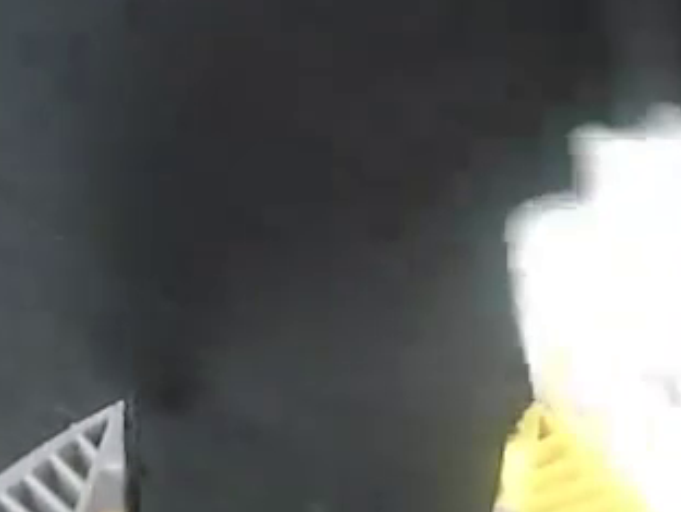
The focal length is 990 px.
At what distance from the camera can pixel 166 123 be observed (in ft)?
0.366

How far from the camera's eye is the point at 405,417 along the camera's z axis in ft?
0.438

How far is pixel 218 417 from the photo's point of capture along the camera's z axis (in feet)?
0.424

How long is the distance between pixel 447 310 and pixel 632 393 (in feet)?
0.084

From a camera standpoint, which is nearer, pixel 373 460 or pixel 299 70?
pixel 299 70

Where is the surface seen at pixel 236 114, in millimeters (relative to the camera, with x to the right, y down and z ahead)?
(-12, -16, 113)

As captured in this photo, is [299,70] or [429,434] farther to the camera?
[429,434]

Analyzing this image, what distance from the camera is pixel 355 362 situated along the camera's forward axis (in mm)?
129

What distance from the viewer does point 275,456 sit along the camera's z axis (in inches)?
5.24

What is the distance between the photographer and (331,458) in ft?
0.442

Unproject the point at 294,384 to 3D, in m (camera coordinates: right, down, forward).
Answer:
(-0.006, 0.017, 0.129)

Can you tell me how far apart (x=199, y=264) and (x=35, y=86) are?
2.8 cm

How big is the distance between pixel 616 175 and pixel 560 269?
13 millimetres

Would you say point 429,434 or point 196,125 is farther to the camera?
point 429,434

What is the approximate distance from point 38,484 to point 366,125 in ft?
0.180

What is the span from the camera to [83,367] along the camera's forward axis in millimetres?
123

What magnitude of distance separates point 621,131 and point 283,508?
6.6 cm

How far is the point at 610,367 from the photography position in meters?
0.128

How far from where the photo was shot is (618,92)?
0.388 feet

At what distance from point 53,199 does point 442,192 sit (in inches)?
1.82

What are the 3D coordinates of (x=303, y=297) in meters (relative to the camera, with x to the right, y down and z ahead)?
(-0.005, 0.005, 0.124)
